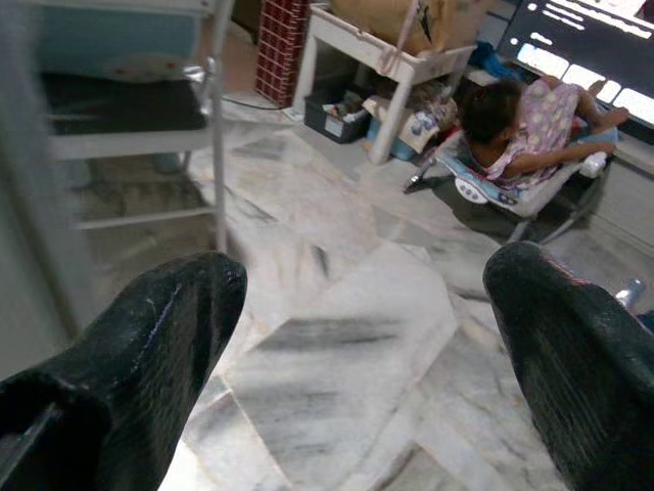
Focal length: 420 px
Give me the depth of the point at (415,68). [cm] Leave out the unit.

126.7

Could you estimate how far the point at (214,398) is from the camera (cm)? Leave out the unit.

79.1

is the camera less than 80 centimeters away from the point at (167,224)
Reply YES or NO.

NO

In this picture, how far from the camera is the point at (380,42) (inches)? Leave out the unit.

50.8

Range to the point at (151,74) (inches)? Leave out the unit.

31.5

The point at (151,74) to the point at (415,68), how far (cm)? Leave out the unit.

79.8

